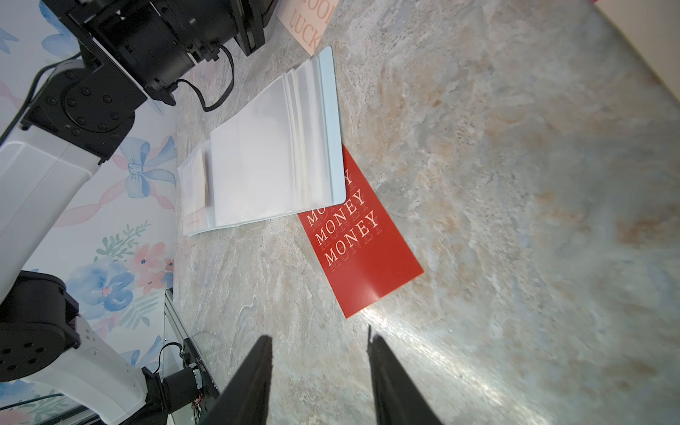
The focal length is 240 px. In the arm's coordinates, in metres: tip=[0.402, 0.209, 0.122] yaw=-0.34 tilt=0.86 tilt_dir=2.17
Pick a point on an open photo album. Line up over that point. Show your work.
Open photo album: pixel (276, 147)
Going straight down, the gripper lands at: (429, 286)
Error right in the image ≈ -0.181 m
Error up in the image ≈ 0.126 m
Image right, in the arm's axes = (cos(yaw), sin(yaw)) = (cos(-0.34), sin(-0.34)) = (0.943, -0.333)
Image up, in the arm's axes = (-sin(yaw), cos(yaw)) = (0.333, 0.943)
Move = error right × image right + error up × image up = -0.181 × (0.943, -0.333) + 0.126 × (0.333, 0.943) = (-0.129, 0.179) m
New position = tip + move = (0.402, 0.209) + (-0.129, 0.179) = (0.273, 0.388) m
Distance to move = √((-0.129)² + 0.179²) = 0.221 m
Lined up already (within 0.02 m)? 0.221 ≥ 0.02, so no
